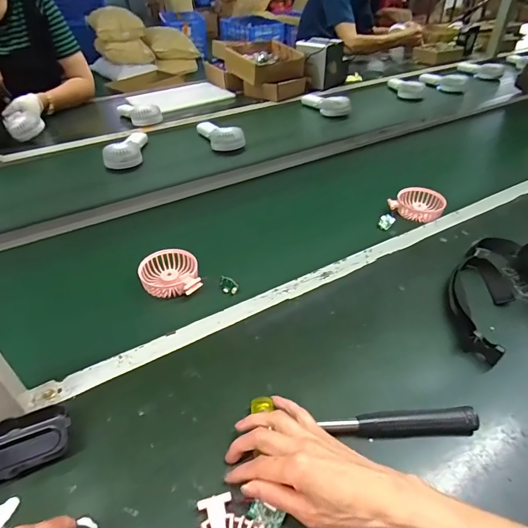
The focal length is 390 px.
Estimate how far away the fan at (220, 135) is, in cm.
103.8
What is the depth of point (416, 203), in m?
0.754
